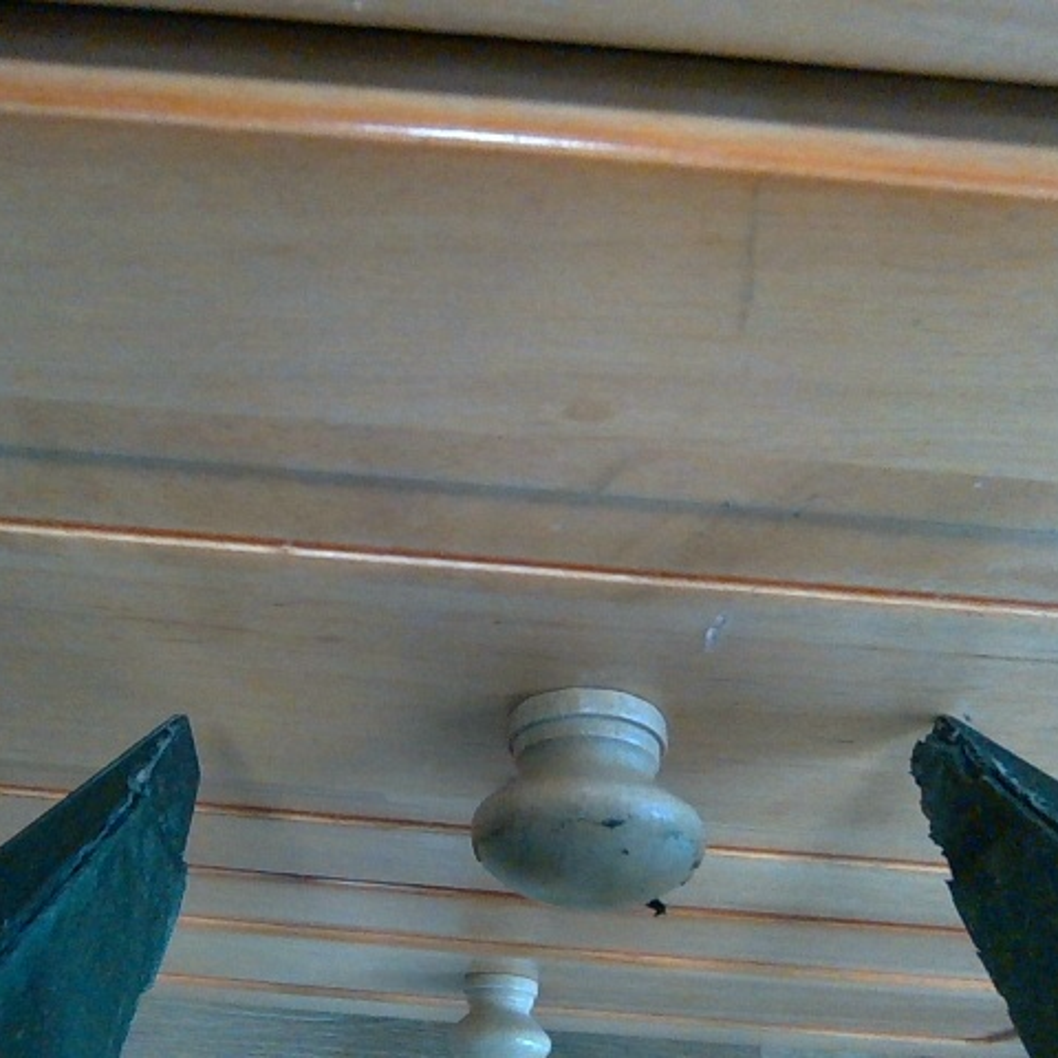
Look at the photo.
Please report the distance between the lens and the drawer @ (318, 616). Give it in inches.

3.4 inches.

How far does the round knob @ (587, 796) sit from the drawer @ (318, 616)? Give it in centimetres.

3.2 centimetres.

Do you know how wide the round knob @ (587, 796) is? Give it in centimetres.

2.1 centimetres.

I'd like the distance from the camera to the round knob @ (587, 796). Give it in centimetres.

8.7 centimetres.

